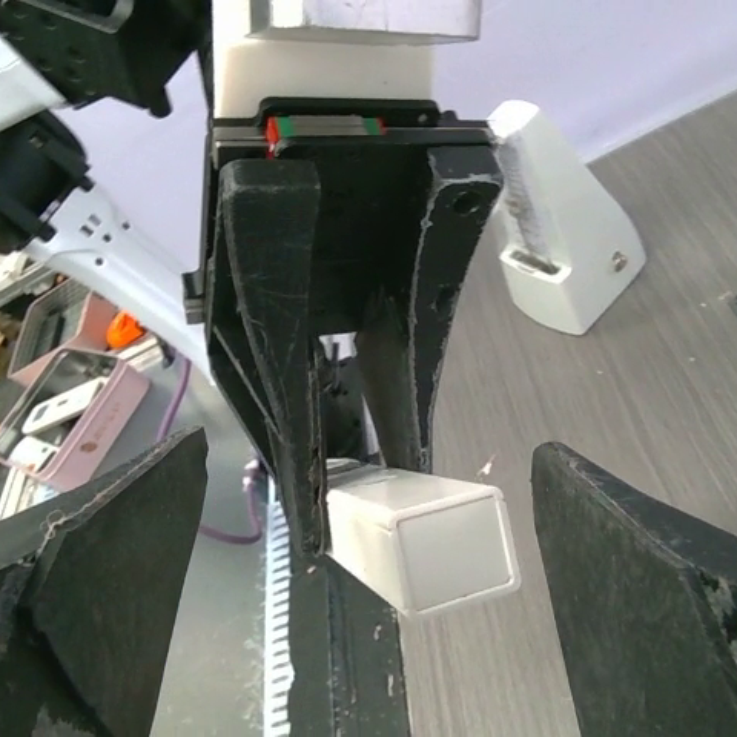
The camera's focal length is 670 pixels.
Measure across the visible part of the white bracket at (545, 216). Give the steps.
Actual span ≈ 10.8 cm
Endpoints: (501, 252), (595, 176)
Span in the image = √((595 - 501)² + (252 - 176)²) = 121 px
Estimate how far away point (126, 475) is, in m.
0.111
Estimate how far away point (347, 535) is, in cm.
19.0
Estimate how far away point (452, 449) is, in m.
0.603
